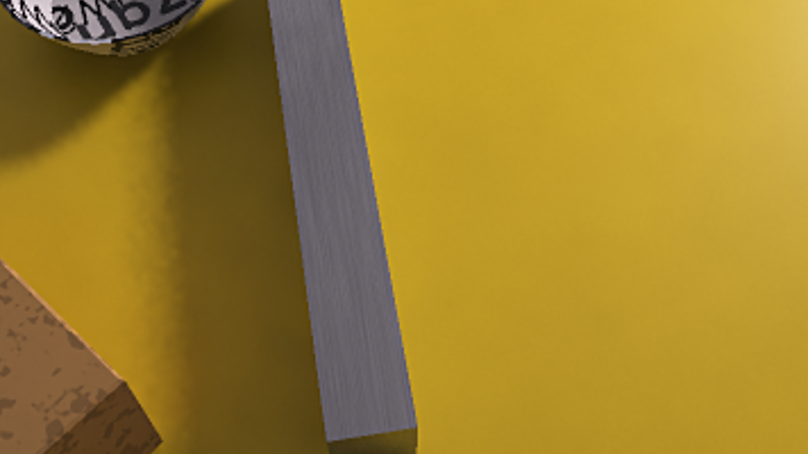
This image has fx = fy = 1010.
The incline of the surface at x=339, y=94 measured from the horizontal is 0°.
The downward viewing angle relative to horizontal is 60°.
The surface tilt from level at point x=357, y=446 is 88°.
